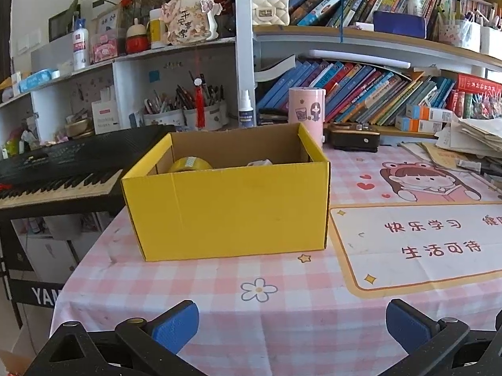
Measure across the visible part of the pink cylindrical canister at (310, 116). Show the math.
Physical span ≈ 8.2 cm
Endpoints: (288, 116), (324, 117)
Apparent span = √((324 − 288)² + (117 − 116)²) = 36 px
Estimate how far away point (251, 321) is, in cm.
29.3
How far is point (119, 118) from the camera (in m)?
0.772
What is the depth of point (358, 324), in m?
0.300
